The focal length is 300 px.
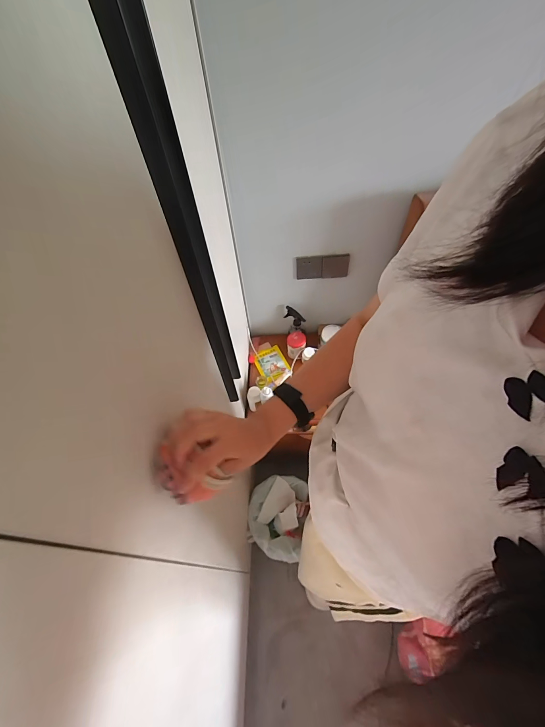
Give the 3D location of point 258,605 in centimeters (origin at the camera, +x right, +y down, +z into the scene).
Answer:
(-5.8, 102.9, 128.0)

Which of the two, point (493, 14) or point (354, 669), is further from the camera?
point (354, 669)

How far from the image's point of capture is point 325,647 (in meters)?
1.082

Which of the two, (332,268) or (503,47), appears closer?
(503,47)

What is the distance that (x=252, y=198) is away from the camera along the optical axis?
729 millimetres

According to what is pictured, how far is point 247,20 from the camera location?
0.351 metres

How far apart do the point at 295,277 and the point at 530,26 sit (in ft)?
2.210

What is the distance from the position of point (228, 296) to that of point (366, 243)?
18.44 inches

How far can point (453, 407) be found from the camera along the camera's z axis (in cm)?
19.3

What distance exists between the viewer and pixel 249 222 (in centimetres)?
79.4

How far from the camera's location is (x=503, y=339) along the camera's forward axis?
16.8cm

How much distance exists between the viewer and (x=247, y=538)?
1.047 meters

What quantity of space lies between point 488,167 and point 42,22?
18.70 inches

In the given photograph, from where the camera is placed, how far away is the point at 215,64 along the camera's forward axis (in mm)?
400

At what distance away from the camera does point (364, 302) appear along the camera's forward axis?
109.2 cm

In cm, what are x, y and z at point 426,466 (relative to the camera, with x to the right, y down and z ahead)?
(10.2, 6.9, 20.0)

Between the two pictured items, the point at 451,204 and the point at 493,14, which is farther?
the point at 493,14

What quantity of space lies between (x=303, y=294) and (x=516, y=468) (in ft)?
3.171

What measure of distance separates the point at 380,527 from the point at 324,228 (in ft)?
2.696

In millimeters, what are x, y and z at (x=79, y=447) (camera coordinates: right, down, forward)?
(-390, 170, 607)

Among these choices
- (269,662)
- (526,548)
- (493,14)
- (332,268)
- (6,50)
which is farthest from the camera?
(269,662)

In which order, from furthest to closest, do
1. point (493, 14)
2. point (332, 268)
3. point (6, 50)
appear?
point (332, 268) → point (493, 14) → point (6, 50)

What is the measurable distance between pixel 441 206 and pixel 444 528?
23.6 centimetres
